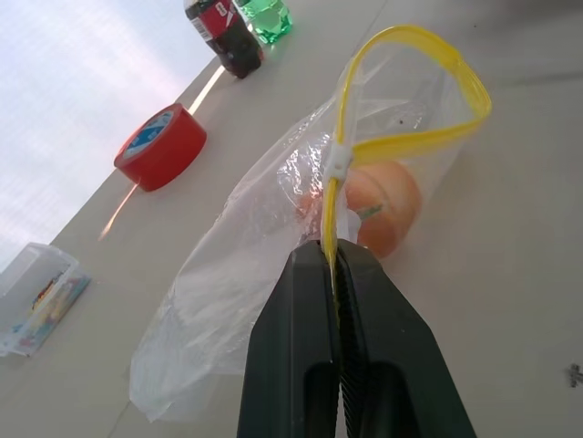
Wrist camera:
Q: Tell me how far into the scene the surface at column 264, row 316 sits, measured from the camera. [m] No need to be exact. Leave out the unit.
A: 0.07
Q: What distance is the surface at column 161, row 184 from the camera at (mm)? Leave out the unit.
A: 436
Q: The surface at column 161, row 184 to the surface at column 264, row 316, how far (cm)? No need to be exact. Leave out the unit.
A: 40
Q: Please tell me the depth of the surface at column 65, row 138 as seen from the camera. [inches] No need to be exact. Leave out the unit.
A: 26
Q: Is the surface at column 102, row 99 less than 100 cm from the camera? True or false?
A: True
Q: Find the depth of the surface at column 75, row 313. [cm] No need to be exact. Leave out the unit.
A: 37
